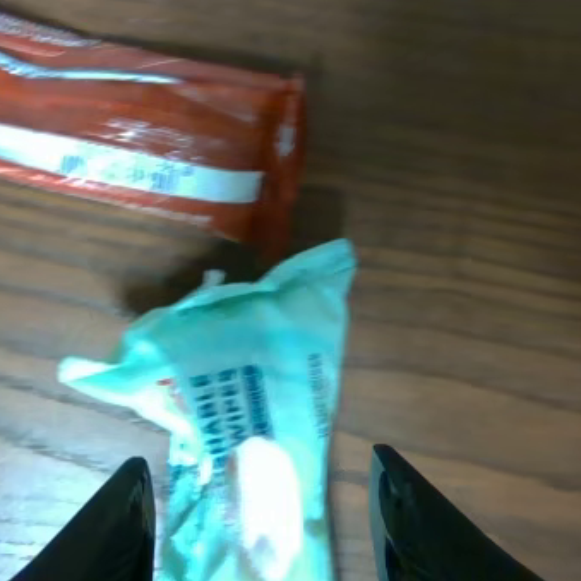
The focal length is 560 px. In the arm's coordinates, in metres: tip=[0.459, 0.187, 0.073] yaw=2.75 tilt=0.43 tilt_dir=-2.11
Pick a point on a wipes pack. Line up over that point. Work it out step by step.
Wipes pack: at (223, 367)
Going straight down, the gripper lands at: (236, 445)
Offset right in the picture ≈ -0.003 m
Offset up in the picture ≈ 0.018 m
Picture right, in the arm's axes = (cos(yaw), sin(yaw)) = (cos(2.75), sin(2.75)) = (-0.924, 0.382)
Picture up, in the arm's axes = (-sin(yaw), cos(yaw)) = (-0.382, -0.924)
Move = offset right × picture right + offset up × picture up = -0.003 × (-0.924, 0.382) + 0.018 × (-0.382, -0.924) = (-0.004, -0.018) m
New position = tip + move = (0.459, 0.187) + (-0.004, -0.018) = (0.455, 0.169) m
Length of the move = √((-0.004)² + (-0.018)²) = 0.018 m
Lined up already (within 0.02 m)? 0.018 < 0.02, so yes
